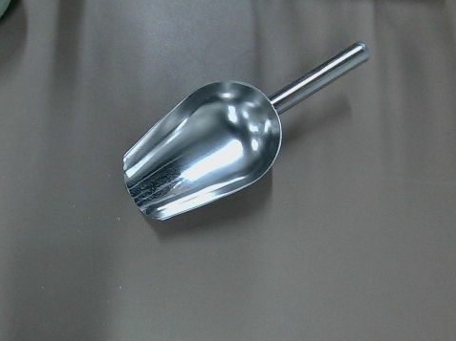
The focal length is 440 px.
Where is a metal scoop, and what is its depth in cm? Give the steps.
Pixel: (205, 162)
Edge pixels: (230, 81), (270, 169)
Span in the image = √((270 − 230)² + (169 − 81)²) = 97 px
True span ≈ 8.4 cm
Distance = focal length × true span / span in the image = 440 × 8.4 / 97 = 38.1 cm
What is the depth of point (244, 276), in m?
0.40
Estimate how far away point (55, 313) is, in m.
0.40
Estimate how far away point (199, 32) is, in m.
0.44
